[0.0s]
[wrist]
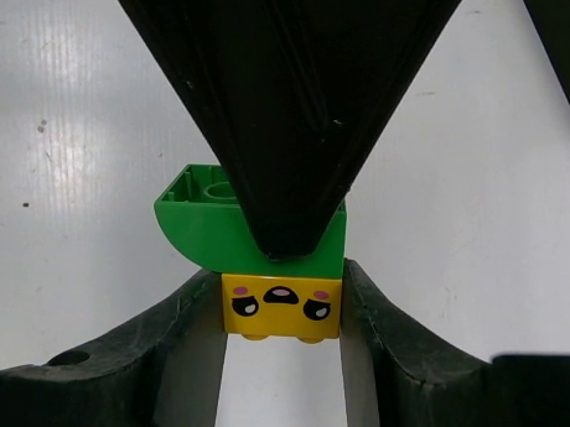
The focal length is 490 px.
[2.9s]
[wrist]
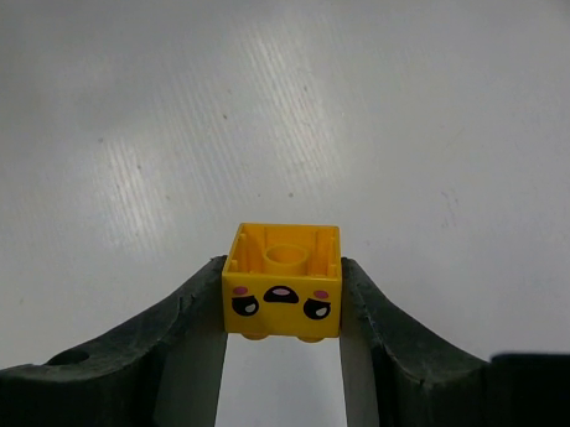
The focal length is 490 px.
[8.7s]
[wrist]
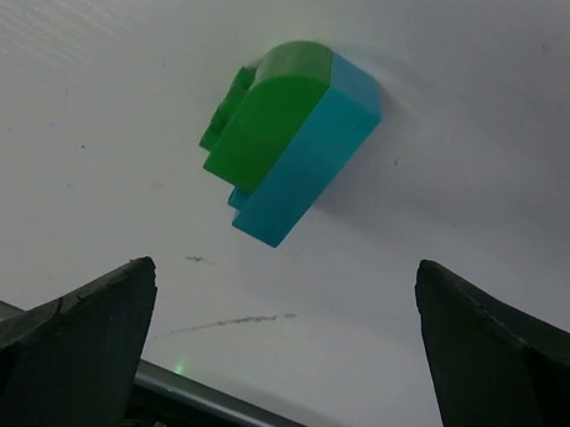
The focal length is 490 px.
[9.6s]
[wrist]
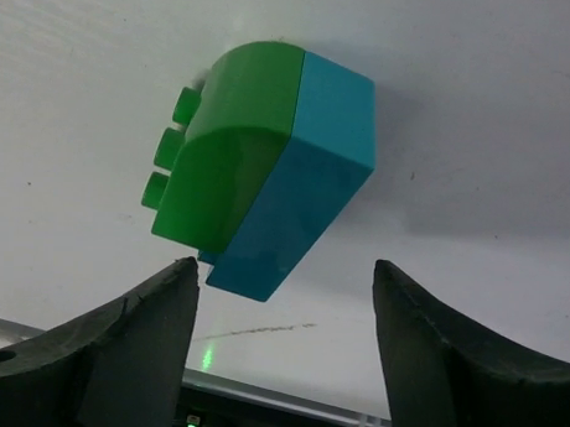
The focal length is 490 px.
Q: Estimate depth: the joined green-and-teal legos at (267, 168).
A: The joined green-and-teal legos at (267, 168) lies at roughly 10.1 cm from the camera.
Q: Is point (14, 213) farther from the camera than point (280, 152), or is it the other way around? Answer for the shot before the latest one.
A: Given point (14, 213) and point (280, 152), the farther one from the lens is point (14, 213).
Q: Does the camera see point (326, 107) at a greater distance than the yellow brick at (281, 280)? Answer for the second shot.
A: Yes
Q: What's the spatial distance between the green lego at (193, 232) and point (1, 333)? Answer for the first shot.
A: Point (1, 333) lies at a distance from the green lego at (193, 232) of about 28.4 cm.
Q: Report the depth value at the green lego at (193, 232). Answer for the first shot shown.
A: The green lego at (193, 232) has a depth from the camera of 12.3 cm.
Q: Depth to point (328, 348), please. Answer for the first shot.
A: Looking through the camera, point (328, 348) is about 37.5 cm away.
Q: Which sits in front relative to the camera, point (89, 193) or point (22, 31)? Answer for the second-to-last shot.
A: Comparing point (89, 193) and point (22, 31), the smaller distance from the camera belongs to point (22, 31).
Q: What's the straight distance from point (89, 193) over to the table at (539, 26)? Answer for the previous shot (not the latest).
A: The 3D distance between point (89, 193) and the table at (539, 26) comes to 18.5 cm.
